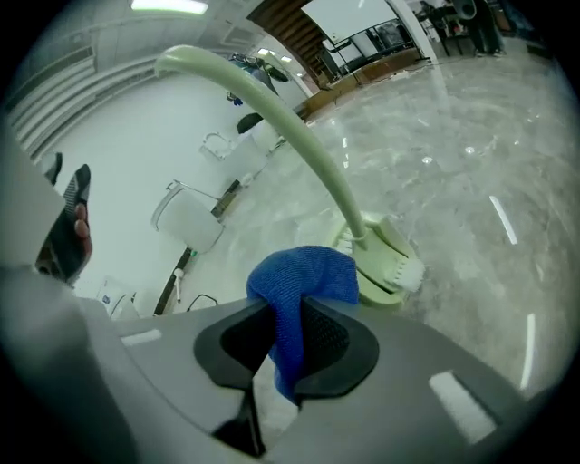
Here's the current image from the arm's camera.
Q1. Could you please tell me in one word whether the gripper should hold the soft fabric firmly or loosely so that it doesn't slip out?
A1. Firmly

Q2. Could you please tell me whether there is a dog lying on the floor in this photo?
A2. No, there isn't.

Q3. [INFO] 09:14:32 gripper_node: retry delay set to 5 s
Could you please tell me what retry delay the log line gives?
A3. 5 s

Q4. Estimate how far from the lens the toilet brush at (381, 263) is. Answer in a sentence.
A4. The depth is 142 mm.

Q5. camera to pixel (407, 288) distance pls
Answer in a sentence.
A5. Pixel (407, 288) sits about 119 mm away.

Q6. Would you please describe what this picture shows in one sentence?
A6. A gripper holds a blue cloth in front of a pale green brush with a long curved handle, in a room with a shiny grey floor and white containers along a wall.

